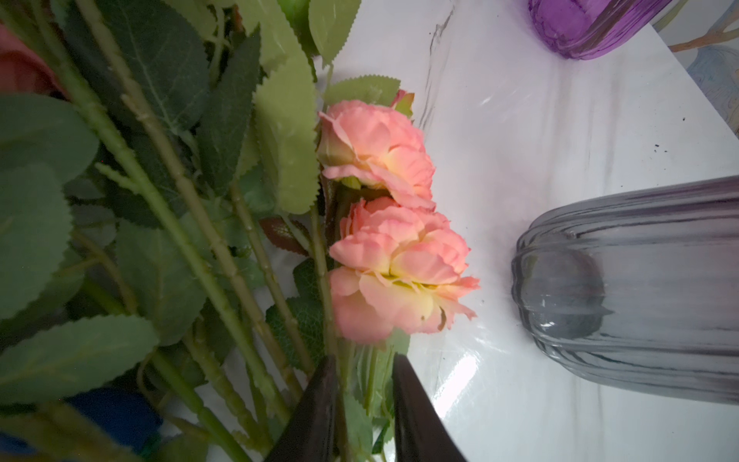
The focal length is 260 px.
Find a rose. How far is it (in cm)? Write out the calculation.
Pixel: (398, 284)
Endpoints: (329, 278), (467, 254)
Apparent span = √((467 - 329)² + (278 - 254)²) = 140 px
True span ≈ 5.5 cm
Depth = focal length × true span / apparent span = 260 × 5.5 / 140 = 10.2 cm
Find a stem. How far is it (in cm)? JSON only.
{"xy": [237, 199], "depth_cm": 9.4}
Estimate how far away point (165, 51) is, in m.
0.09
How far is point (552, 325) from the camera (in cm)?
15.0
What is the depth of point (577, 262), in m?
0.14
